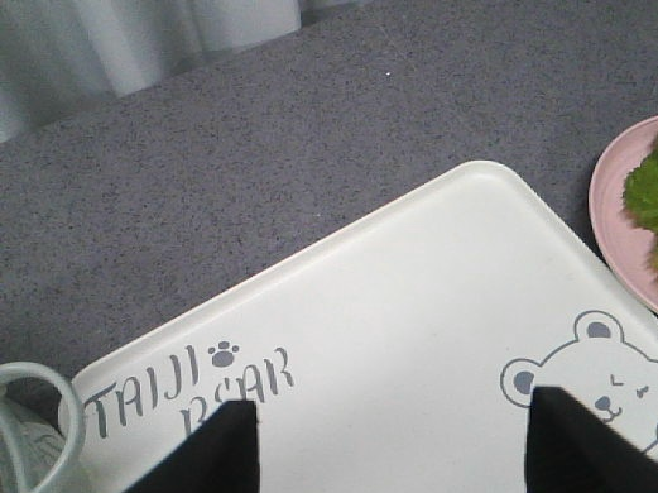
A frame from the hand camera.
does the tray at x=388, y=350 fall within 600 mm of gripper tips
yes
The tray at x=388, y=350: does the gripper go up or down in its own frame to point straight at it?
down
